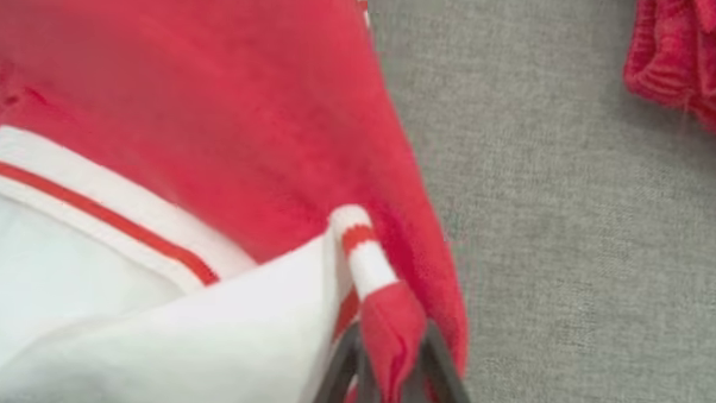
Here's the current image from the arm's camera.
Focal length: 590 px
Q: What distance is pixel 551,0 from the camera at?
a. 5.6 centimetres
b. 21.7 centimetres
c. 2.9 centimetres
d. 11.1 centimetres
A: b
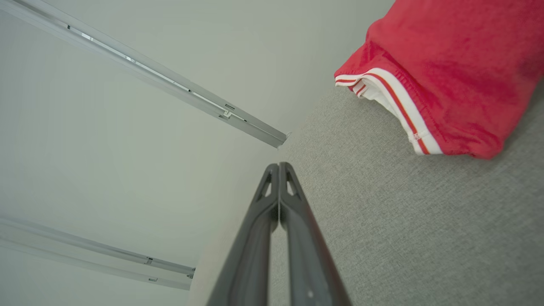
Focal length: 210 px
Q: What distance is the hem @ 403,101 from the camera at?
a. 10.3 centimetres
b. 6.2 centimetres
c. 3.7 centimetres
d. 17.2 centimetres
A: d
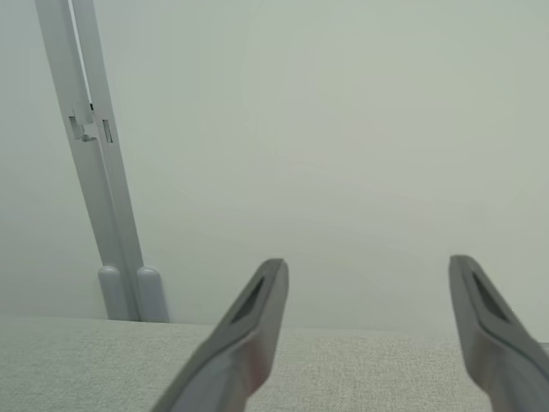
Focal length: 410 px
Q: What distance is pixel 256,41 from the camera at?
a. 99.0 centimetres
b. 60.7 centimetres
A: b
